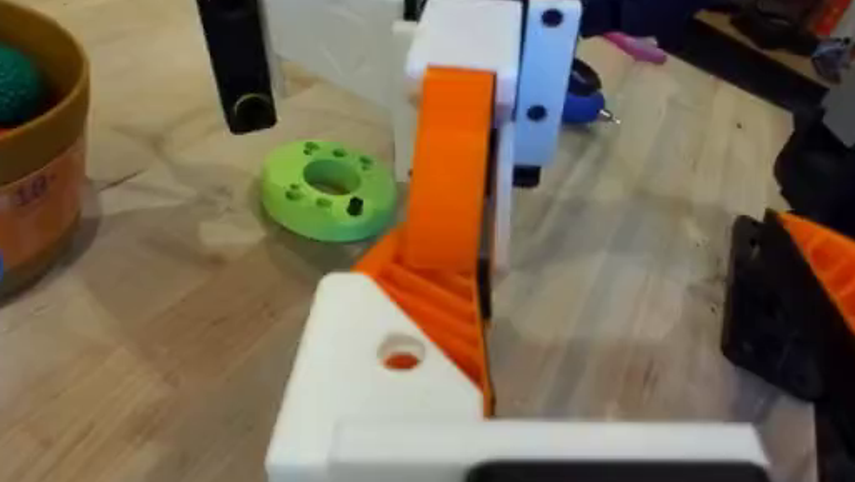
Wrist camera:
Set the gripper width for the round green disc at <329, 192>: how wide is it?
8.5 cm.
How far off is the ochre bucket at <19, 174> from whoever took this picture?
24.3 cm.
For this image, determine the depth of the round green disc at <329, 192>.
41.6 cm.
